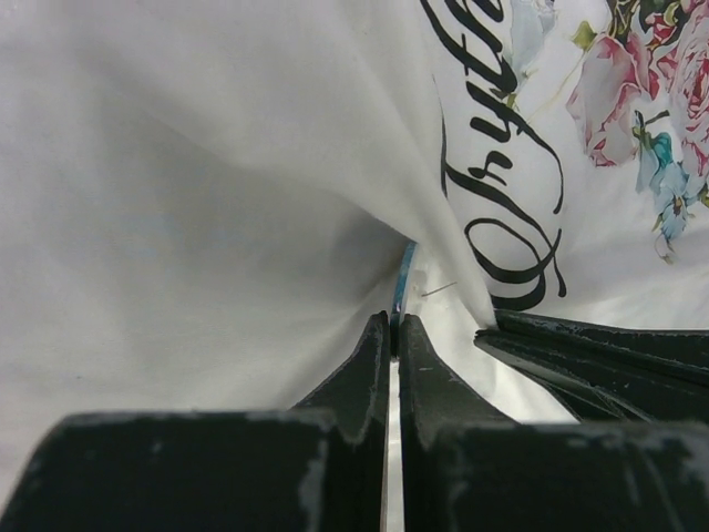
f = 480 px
The direct distance between the script lettering located at (505, 212) and pixel (509, 181) works out to 1 cm.
Of the brooch located at (404, 280) and the clothing located at (147, 166), the one with the larger depth is the brooch.
The depth of pixel (509, 181) is 16 cm.
In camera coordinates, the script lettering located at (505, 212) has a depth of 16 cm.
Of the two, pixel (613, 30) and pixel (595, 372), the one nearest the camera is pixel (595, 372).
